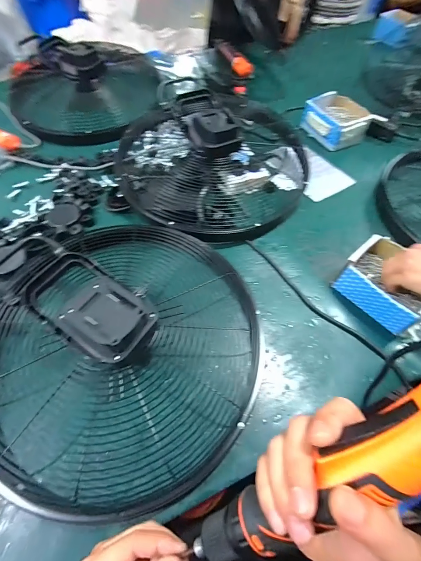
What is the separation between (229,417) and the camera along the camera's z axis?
394 mm

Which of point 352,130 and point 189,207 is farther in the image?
point 352,130

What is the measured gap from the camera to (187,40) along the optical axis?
6.656 feet

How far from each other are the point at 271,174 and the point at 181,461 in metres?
0.61

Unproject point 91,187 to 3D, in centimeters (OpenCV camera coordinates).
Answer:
(-27.2, -21.4, 63.7)

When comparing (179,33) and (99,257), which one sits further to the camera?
(179,33)

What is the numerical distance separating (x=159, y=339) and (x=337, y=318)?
0.30 metres

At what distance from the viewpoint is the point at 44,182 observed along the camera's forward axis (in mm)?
652

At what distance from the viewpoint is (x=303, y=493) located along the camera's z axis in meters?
0.17

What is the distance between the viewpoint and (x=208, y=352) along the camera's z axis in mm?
447

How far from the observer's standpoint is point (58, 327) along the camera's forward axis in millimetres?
376

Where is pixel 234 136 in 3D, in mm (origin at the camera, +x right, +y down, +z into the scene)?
(50, -294, 569)

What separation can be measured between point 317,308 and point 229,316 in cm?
15.7

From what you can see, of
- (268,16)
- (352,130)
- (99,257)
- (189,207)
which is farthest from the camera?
(268,16)

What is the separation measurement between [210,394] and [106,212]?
436mm

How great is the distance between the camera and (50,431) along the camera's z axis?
15.91 inches

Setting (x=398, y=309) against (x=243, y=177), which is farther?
(x=243, y=177)

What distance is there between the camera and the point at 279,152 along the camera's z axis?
730 mm

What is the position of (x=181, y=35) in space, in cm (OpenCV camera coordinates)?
(-21.9, -184.0, 209.4)

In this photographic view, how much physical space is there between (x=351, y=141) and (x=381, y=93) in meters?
0.30

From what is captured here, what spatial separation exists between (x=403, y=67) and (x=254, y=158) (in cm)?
72.0

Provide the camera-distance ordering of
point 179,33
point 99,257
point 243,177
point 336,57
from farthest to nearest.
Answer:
point 179,33 > point 336,57 > point 243,177 > point 99,257

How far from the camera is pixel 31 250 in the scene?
0.54 meters
